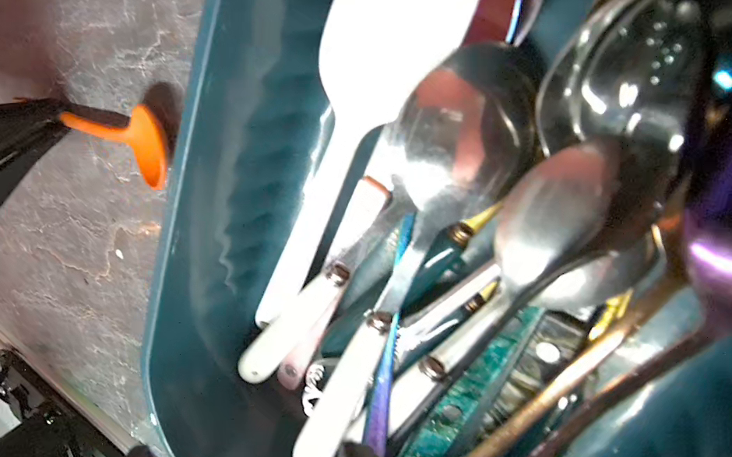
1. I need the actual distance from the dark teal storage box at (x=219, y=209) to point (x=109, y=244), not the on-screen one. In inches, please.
6.7 inches
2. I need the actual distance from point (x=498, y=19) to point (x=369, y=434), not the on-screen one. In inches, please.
6.0 inches
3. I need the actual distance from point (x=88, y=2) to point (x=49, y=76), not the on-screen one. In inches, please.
2.6 inches
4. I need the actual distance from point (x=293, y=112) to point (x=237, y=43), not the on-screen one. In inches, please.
1.8 inches
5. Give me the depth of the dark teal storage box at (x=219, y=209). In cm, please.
18.5 centimeters
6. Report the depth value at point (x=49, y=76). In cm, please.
28.4 centimeters
